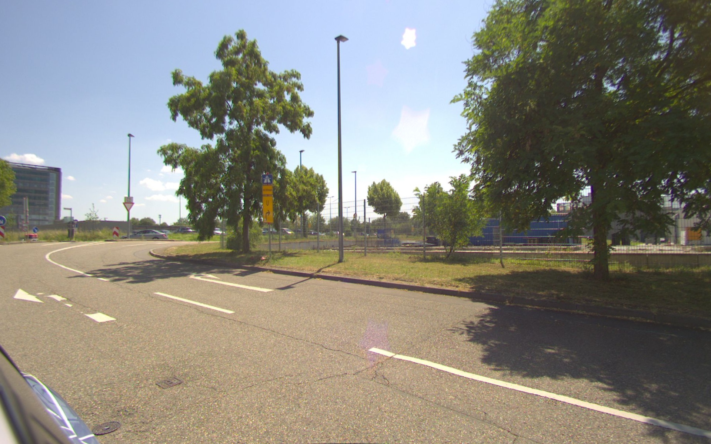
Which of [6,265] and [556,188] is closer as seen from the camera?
[556,188]

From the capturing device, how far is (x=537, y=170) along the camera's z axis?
20.1 ft

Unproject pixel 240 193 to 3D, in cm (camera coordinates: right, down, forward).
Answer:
(-407, -97, 1367)

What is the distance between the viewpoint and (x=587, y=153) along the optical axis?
221 inches

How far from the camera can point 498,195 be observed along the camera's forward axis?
23.7 feet

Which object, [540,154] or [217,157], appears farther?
[217,157]

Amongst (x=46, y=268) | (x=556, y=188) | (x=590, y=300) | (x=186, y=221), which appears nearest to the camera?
(x=556, y=188)

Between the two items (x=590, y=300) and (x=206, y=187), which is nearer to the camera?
(x=590, y=300)

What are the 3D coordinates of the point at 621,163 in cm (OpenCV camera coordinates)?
(483, -100, 657)

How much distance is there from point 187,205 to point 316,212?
5.93 meters

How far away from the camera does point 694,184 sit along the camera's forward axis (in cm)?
628

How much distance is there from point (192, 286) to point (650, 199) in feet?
32.1

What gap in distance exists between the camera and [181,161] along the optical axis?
1597 centimetres

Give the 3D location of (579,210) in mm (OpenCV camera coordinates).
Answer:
(3864, -162, 6227)

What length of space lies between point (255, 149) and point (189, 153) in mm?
3749

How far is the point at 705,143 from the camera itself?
190 inches

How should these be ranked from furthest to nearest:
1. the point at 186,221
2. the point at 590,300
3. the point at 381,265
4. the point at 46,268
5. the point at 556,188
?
the point at 186,221, the point at 46,268, the point at 381,265, the point at 590,300, the point at 556,188

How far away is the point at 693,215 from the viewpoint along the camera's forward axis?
6925 mm

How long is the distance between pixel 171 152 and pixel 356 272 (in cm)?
1078

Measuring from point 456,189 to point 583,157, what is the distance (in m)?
6.75

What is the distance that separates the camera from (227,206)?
48.1 ft

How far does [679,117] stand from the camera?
5.47 meters

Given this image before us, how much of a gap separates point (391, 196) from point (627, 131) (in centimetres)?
4212
